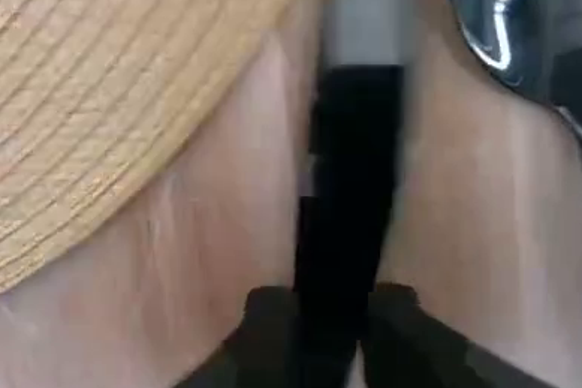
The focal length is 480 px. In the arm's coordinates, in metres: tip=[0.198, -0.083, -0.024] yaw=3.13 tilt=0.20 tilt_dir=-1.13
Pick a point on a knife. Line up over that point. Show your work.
Knife: pixel (347, 182)
Going straight down, the gripper lands at: (328, 307)
Gap right in the picture: about 0.003 m
Gap up in the picture: about 0.029 m
Picture right, in the arm's axes = (cos(yaw), sin(yaw)) = (cos(3.13), sin(3.13)) = (-1.000, 0.012)
Picture up, in the arm's axes = (-sin(yaw), cos(yaw)) = (-0.012, -1.000)
Move = gap right * picture right + gap up * picture up = 0.003 * (-1.000, 0.012) + 0.029 * (-0.012, -1.000) = (-0.003, -0.029) m
New position = tip + move = (0.198, -0.083) + (-0.003, -0.029) = (0.195, -0.112) m
Distance to move = sqrt((-0.003)^2 + (-0.029)^2) = 0.029 m
Lined up before the move (within 0.02 m)? 0.029 >= 0.02, so no
